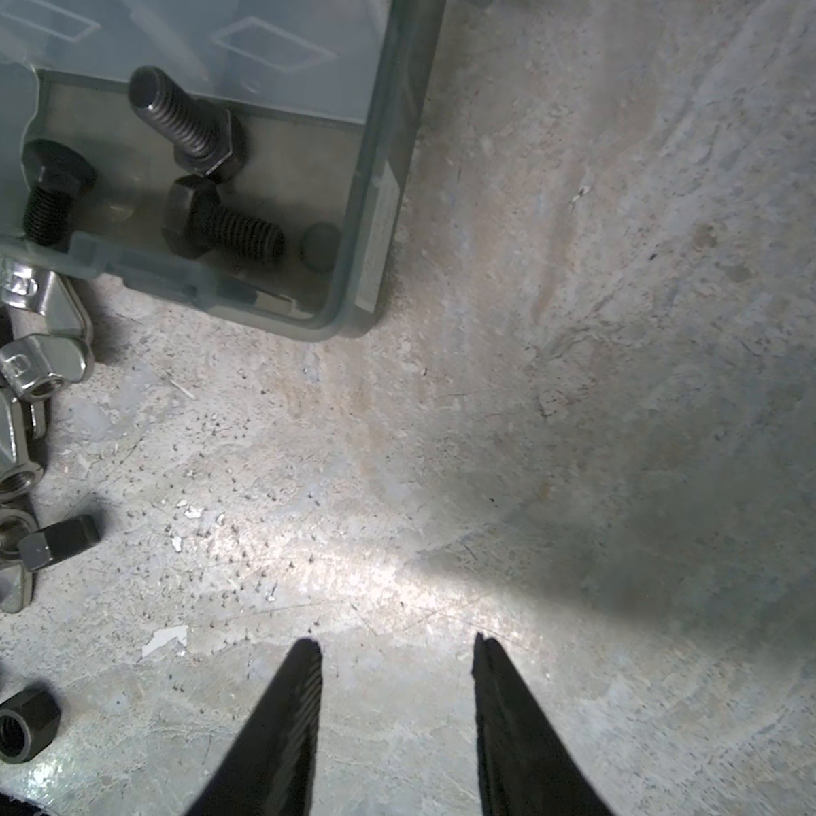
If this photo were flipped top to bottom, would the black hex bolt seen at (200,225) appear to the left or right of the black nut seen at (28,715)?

right

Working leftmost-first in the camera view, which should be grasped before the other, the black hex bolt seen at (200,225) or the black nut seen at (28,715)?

the black nut

